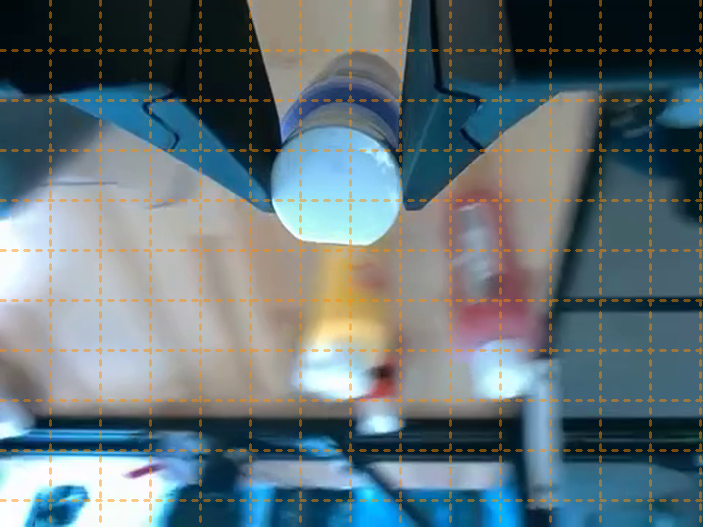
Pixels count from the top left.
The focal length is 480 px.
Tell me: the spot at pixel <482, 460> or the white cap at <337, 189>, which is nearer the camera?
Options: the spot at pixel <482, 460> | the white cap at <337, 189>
the white cap at <337, 189>
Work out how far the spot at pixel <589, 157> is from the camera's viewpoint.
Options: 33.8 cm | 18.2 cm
33.8 cm
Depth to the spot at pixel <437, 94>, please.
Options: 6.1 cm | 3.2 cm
6.1 cm
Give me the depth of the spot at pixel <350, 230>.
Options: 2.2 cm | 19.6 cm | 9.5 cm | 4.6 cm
9.5 cm
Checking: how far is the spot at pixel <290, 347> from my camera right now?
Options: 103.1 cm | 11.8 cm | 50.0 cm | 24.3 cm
50.0 cm
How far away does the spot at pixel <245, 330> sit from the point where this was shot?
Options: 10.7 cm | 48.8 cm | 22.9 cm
48.8 cm
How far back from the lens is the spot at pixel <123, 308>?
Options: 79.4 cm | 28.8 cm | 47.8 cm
47.8 cm
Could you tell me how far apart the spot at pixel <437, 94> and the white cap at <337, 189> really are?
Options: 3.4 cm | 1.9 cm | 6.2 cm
3.4 cm
